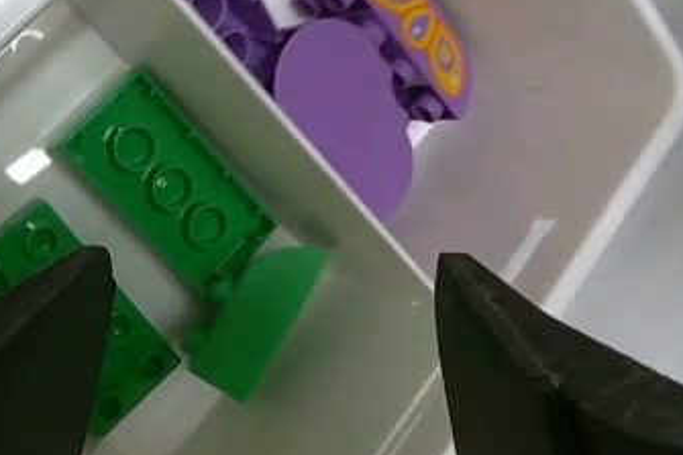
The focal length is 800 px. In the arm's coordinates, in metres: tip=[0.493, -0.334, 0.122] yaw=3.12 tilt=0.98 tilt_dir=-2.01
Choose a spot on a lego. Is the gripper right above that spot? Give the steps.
Lego: at (139, 152)
Where the gripper would land: (113, 230)
Error right in the picture ≈ 0.005 m
Error up in the picture ≈ 0.022 m
Picture right, in the arm's axes = (cos(yaw), sin(yaw)) = (cos(3.12), sin(3.12)) = (-1.000, 0.022)
Picture up, in the arm's axes = (-sin(yaw), cos(yaw)) = (-0.022, -1.000)
Move = error right × picture right + error up × picture up = 0.005 × (-1.000, 0.022) + 0.022 × (-0.022, -1.000) = (-0.005, -0.022) m
Goal = tip + move = (0.493, -0.334) + (-0.005, -0.022) = (0.488, -0.356) m
Distance to move = √((-0.005)² + (-0.022)²) = 0.023 m
Lined up (within 0.02 m)? 0.023 ≥ 0.02, so no
